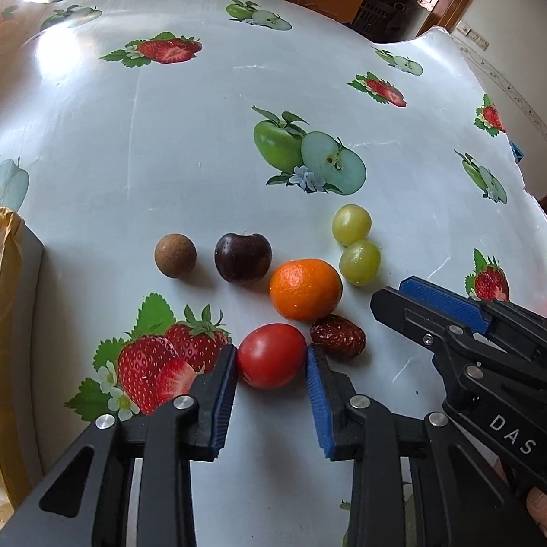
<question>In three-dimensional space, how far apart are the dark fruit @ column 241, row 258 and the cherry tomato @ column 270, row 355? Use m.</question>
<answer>0.048 m</answer>
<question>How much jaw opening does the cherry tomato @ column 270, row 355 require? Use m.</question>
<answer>0.032 m</answer>
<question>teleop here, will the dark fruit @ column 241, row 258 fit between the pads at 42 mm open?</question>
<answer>Yep</answer>
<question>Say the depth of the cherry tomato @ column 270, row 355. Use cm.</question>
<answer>10.8 cm</answer>
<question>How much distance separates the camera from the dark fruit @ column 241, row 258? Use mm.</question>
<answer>127 mm</answer>
